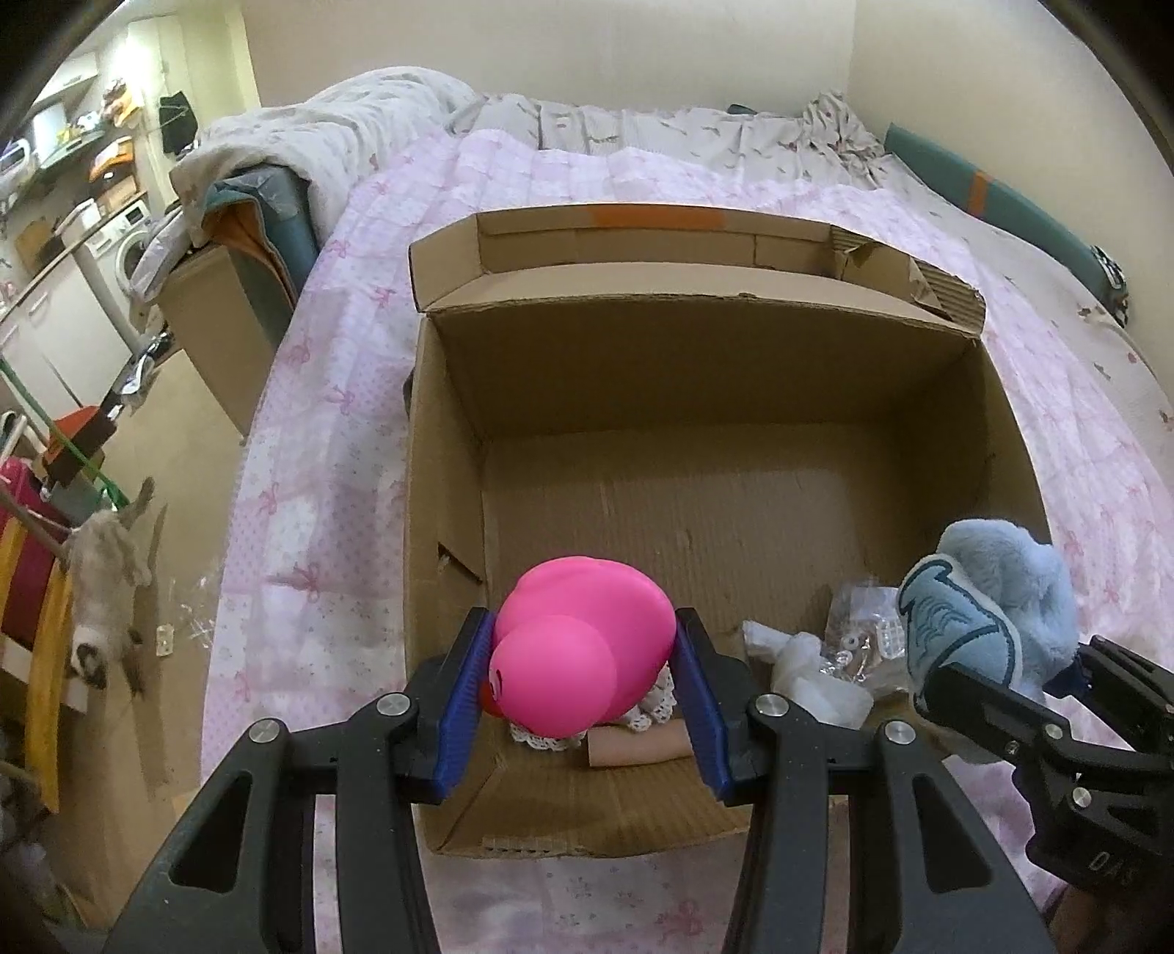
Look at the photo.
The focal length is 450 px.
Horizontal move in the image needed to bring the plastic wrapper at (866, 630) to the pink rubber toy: left.
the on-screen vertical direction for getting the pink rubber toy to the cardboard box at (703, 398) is up
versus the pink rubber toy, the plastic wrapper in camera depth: farther
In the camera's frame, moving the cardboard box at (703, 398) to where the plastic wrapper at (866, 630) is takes 7 centimetres to the right, 12 centimetres down and 4 centimetres back.
